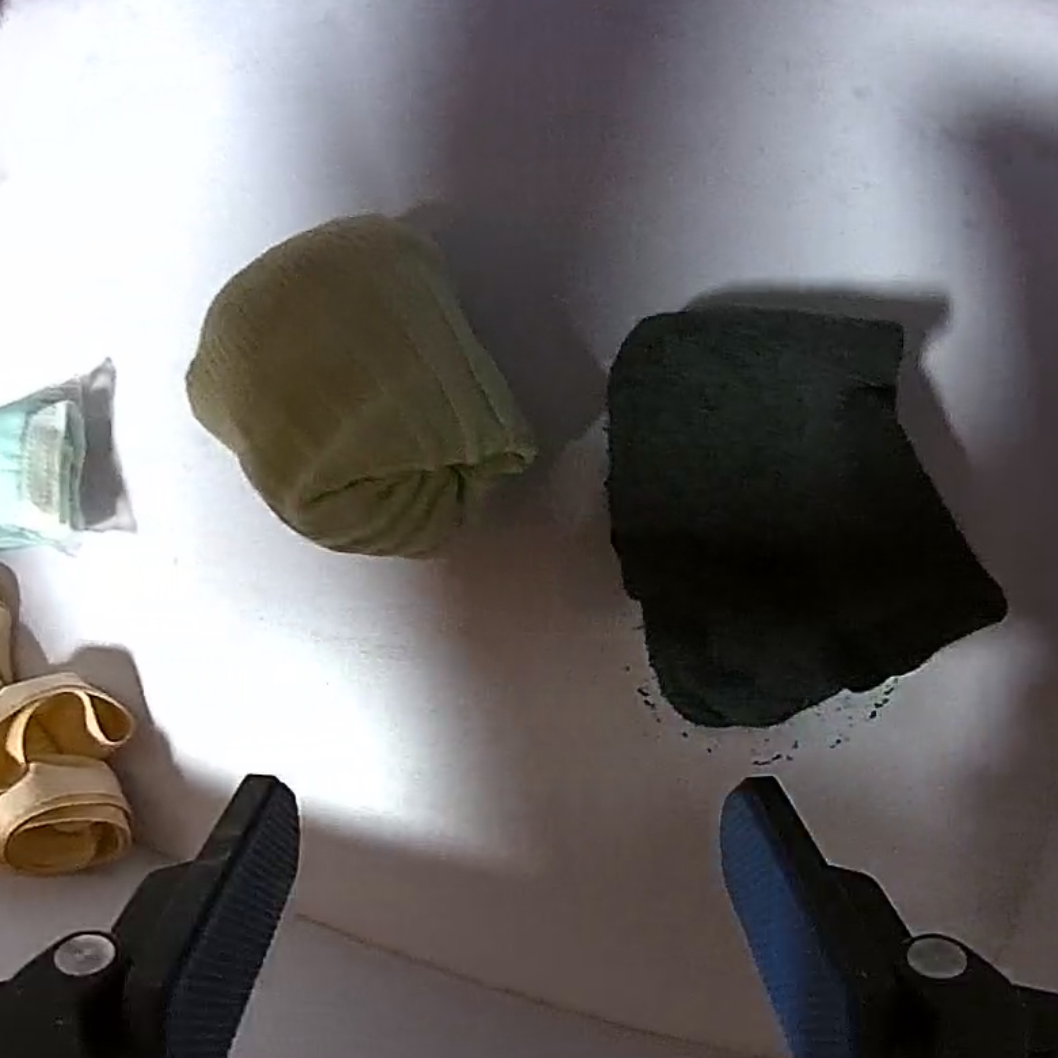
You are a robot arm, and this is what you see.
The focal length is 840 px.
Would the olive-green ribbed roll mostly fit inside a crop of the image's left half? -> yes
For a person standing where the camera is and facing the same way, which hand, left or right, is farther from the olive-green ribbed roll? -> right
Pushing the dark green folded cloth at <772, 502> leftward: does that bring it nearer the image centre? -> yes
